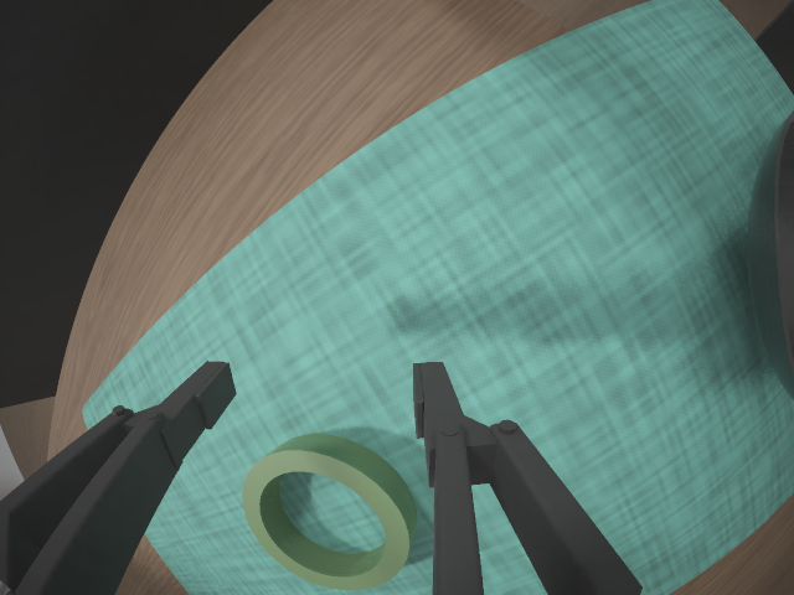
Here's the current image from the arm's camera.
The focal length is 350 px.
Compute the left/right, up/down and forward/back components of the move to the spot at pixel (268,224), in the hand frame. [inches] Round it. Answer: left by 2; up by 2; forward by 3
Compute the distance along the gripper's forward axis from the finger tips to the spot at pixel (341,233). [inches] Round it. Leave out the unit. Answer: 3
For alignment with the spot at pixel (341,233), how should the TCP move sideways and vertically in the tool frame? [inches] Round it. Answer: right by 0; up by 2
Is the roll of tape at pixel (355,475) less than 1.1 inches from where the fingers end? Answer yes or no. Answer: No.
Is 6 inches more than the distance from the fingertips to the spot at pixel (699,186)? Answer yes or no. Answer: No.
